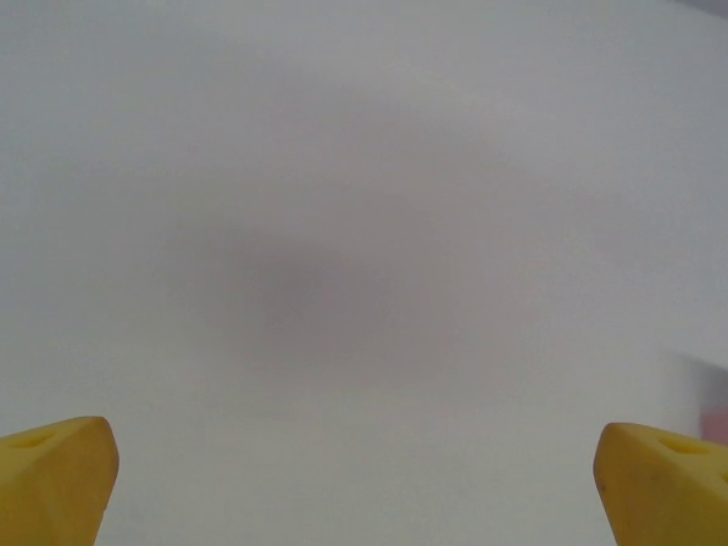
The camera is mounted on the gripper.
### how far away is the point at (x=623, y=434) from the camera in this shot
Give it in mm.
87 mm

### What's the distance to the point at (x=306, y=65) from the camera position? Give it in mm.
303 mm

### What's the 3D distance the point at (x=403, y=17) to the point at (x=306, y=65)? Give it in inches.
3.4 in

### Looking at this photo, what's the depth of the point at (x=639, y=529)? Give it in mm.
83 mm

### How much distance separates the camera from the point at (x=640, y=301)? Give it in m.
0.285 m

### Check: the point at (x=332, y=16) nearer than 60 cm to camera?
yes

